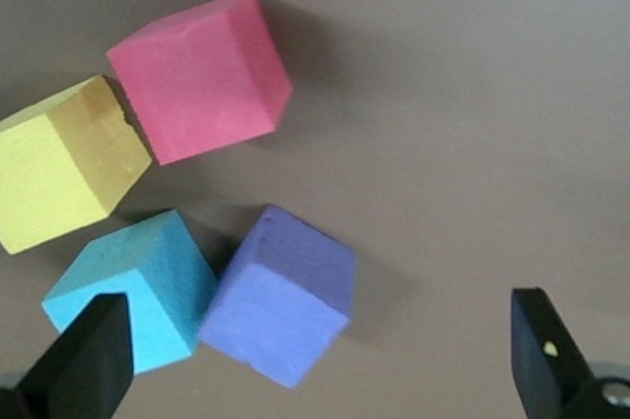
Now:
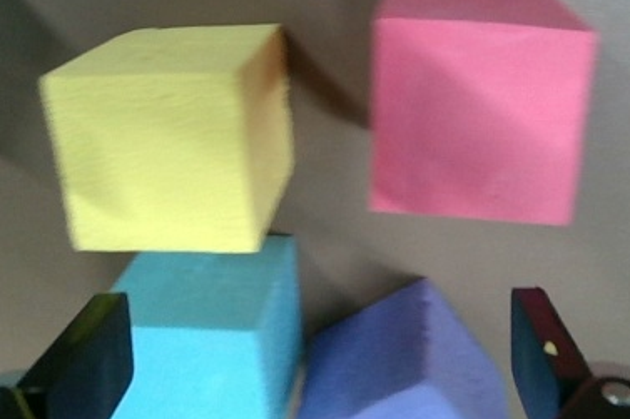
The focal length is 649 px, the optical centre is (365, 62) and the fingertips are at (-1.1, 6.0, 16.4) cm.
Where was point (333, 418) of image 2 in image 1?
[215, 308]
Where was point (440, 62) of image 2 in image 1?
[152, 64]
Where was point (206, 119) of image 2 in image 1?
[42, 146]
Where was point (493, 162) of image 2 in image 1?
[213, 108]
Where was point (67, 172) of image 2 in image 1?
out of view
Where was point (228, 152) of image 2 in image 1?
[63, 161]
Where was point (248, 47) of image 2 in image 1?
[64, 96]
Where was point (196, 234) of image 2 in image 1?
[70, 218]
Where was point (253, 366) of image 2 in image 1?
[147, 290]
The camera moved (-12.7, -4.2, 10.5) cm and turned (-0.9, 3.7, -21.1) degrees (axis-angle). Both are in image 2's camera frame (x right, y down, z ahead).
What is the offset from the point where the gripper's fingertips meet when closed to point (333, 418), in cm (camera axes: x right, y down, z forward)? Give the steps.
In image 1: (215, 308)
Lens distortion: small
With the camera's turn undone = (215, 308) rotated by (0.9, -3.7, 21.1) degrees = (93, 223)
Parallax in x = 93 − 333 = -240 px
Pixels from centre = 93 − 365 = -272 px
Depth = (focal length × move right − pixels from centre × move ahead) / parallax = (649 × (-12.7) − (-272) × 10.5) / (-240) = (-8242.3 − (-2856)) / (-240) = -5386.3 / (-240) = 22.4 cm
Right of the camera = (x − centre x) × depth / focal length = (333 − 365) × 22.4 / 649 = -1.1 cm
Down from the camera = (y − centre y) × depth / focal length = (418 − 62) × 22.4 / 649 = 12.3 cm
Offset = (right, down, depth) − fingertips = (-1.1, 12.3, 22.4) − (-1.1, 6.0, 16.4) = (0.0, 6.3, 6.0) cm
Would closing now pinch that exact spot? no
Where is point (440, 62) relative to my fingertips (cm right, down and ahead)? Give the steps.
In image 1: (152, 64)
Lens distortion: small
With the camera's turn undone = (152, 64) rotated by (0.9, -3.7, 21.1) degrees = (121, -32)
Parallax in x = 121 − 440 = -319 px
Pixels from centre = 121 − 365 = -244 px
Depth = (focal length × move right − pixels from centre × move ahead) / parallax = (649 × (-12.7) − (-244) × 10.5) / (-319) = (-8242.3 − (-2562)) / (-319) = -5680.3 / (-319) = 17.8 cm
Right of the camera = (x − centre x) × depth / focal length = (440 − 365) × 17.8 / 649 = 2.1 cm
Down from the camera = (y − centre y) × depth / focal length = (62 − 62) × 17.8 / 649 = 0.0 cm
Offset = (right, down, depth) − fingertips = (2.1, 0.0, 17.8) − (-1.1, 6.0, 16.4) = (3.2, -6.0, 1.4) cm
Would closing now pinch that exact spot? no
